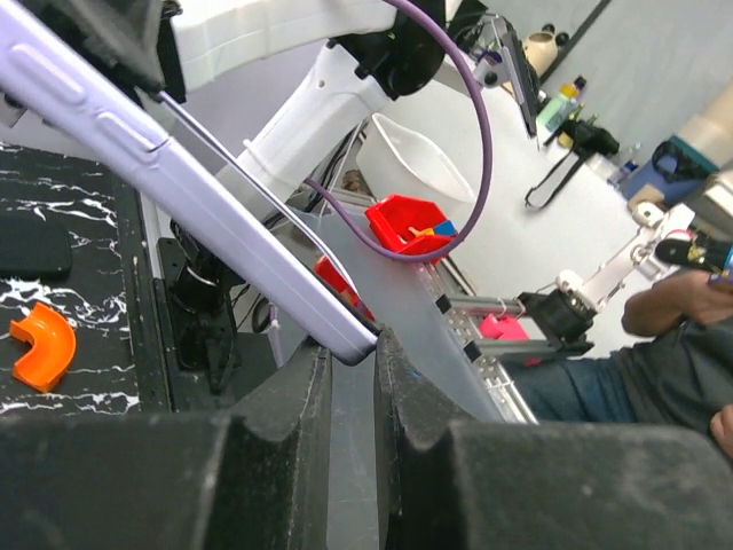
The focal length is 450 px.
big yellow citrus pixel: Not in this picture.
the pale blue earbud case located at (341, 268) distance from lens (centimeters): Not in frame.
the case located at (206, 195) camera range (centimeters): 9
